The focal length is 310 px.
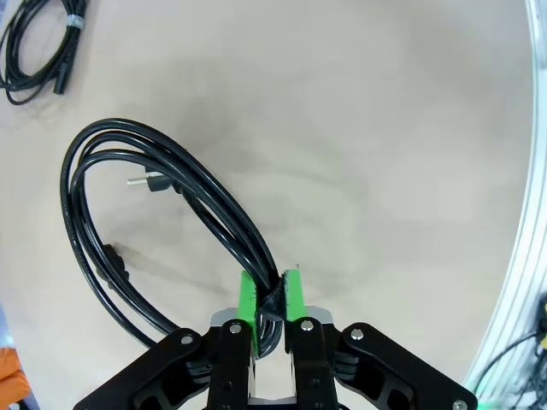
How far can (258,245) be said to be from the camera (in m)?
0.142

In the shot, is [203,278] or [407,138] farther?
[203,278]

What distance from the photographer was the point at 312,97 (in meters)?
0.219

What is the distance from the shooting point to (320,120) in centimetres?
22.1

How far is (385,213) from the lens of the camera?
0.755ft

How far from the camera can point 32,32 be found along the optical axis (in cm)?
22.4

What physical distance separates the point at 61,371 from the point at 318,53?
0.473 metres

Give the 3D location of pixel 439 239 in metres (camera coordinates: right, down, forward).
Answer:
(0.139, 0.023, 0.230)

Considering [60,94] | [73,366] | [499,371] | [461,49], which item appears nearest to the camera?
[461,49]

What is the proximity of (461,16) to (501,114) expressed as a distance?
0.090m

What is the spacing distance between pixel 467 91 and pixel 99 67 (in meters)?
0.316

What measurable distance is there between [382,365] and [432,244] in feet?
0.574

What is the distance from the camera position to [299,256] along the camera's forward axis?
24.4 cm

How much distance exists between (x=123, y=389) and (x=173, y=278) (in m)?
0.190

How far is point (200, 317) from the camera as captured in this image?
0.264 metres

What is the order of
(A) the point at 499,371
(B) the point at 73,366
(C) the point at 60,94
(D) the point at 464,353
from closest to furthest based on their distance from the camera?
(C) the point at 60,94, (D) the point at 464,353, (B) the point at 73,366, (A) the point at 499,371

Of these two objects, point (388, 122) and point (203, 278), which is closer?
point (388, 122)

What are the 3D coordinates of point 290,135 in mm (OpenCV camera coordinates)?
(14, -56, 226)

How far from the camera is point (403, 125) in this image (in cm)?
21.6

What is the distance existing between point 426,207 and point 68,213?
248mm

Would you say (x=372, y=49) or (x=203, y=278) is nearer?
(x=372, y=49)

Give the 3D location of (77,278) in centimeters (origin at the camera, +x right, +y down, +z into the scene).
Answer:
(-20.1, 7.0, 27.3)

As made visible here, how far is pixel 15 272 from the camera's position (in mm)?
284
